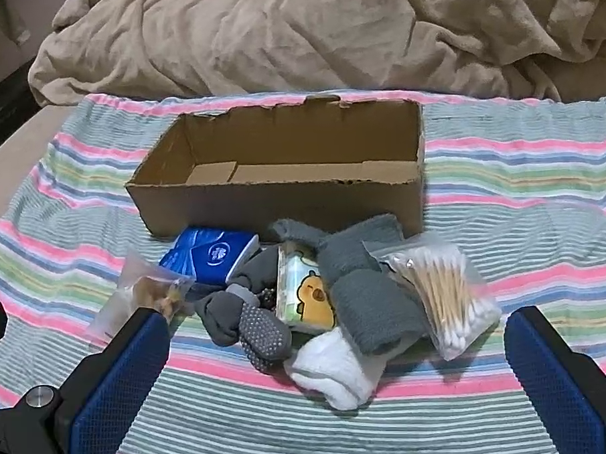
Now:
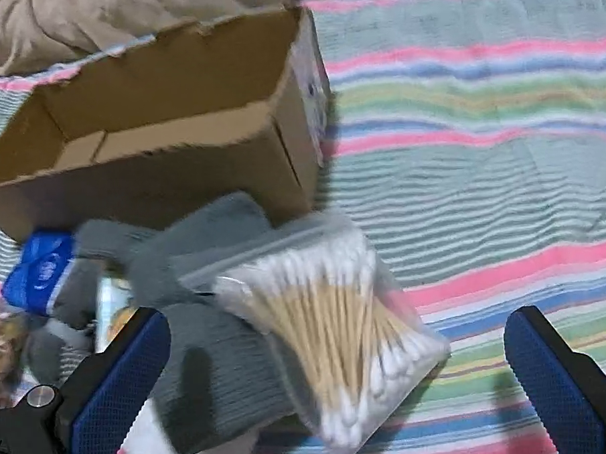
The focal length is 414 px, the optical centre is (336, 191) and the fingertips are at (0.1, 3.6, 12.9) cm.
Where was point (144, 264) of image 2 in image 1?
[336, 247]
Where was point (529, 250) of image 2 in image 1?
[546, 266]
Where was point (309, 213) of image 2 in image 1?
[420, 233]
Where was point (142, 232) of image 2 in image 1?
[315, 230]
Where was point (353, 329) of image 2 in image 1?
[459, 290]
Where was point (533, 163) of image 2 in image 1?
[549, 219]
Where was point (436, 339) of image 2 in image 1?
[496, 305]
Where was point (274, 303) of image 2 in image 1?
[421, 272]
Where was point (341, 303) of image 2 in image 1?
[451, 278]
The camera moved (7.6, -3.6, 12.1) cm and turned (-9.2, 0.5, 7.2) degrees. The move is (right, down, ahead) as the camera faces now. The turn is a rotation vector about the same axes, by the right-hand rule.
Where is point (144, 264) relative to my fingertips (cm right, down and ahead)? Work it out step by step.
Same point in image 1: (336, 247)
Lens distortion: too large to triangulate
Estimated depth ≈ 15.3 cm
Right of the camera ≈ -7.8 cm
Down from the camera ≈ 3.0 cm
From the fingertips = (right, down, depth) − fingertips = (-7.8, 3.0, 15.3) − (0.1, 3.6, 12.9) = (-7.9, -0.6, 2.4) cm
Between the fingers? no
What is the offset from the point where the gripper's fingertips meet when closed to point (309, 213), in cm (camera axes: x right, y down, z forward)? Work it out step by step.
Same point in image 1: (420, 233)
Lens distortion: small
Without the rotation = (420, 233) rotated by (9.2, -0.5, -7.2) degrees = (417, 156)
Parallax in x = 417 − 309 = 108 px
Pixels from centre = 417 − 336 = 81 px
Depth = (focal length × move right − pixels from centre × move ahead) / parallax = (414 × 7.6 − 81 × 12.1) / 108 = (3146.4 − 980.1) / 108 = 2166.3 / 108 = 20.1 cm
Right of the camera = (x − centre x) × depth / focal length = (309 − 336) × 20.1 / 414 = -1.3 cm
Down from the camera = (y − centre y) × depth / focal length = (213 − 191) × 20.1 / 414 = 1.1 cm
From the fingertips = (right, down, depth) − fingertips = (-1.3, 1.1, 20.1) − (0.1, 3.6, 12.9) = (-1.4, -2.5, 7.2) cm
Between the fingers? no
